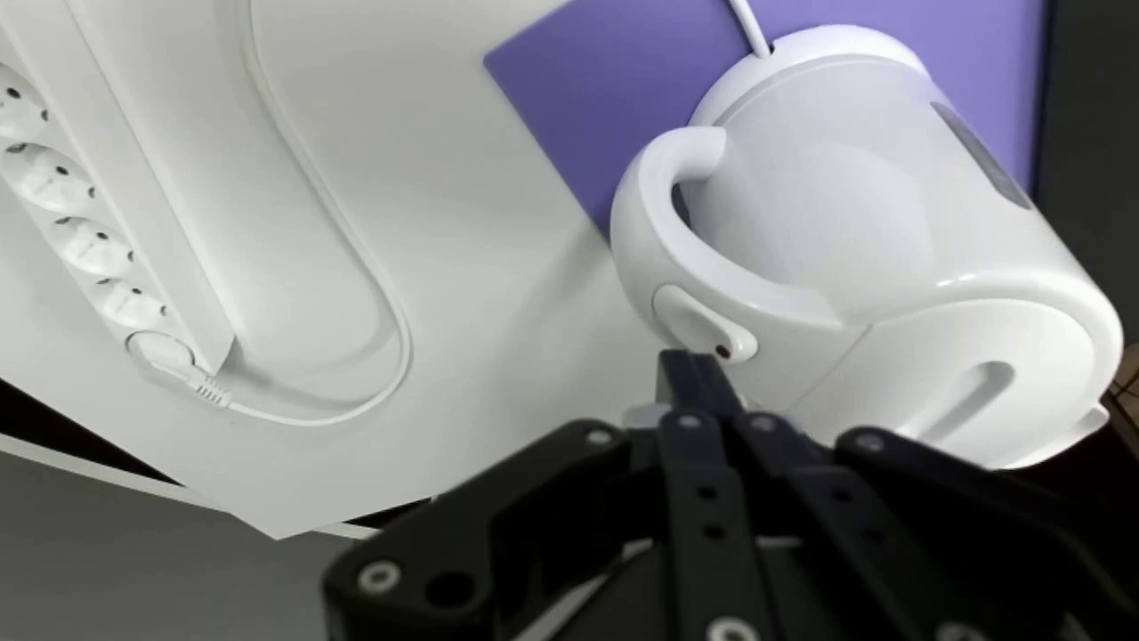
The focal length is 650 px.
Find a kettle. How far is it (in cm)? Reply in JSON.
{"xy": [828, 197], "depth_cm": 23.9}
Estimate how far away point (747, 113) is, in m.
0.299
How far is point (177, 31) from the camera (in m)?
0.310
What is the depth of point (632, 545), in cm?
12.7
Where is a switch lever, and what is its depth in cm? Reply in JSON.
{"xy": [698, 323], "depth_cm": 22.1}
